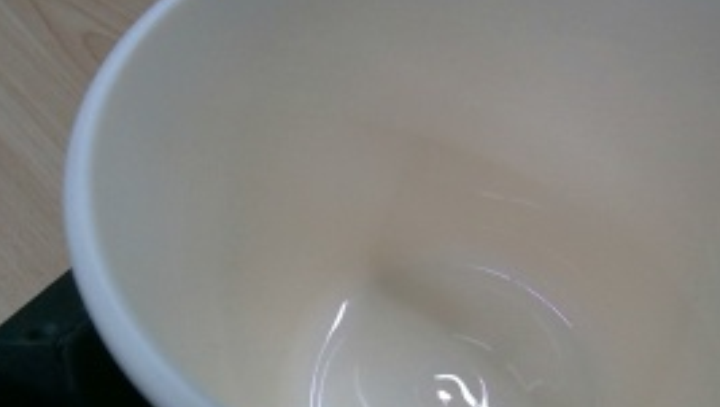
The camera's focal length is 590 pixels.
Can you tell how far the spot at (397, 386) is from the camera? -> 11.9 cm
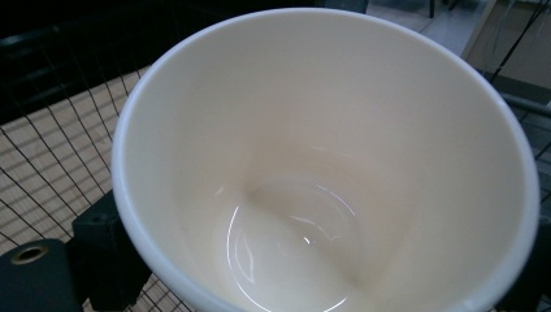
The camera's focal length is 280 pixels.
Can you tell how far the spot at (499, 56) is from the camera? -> 122.0 cm
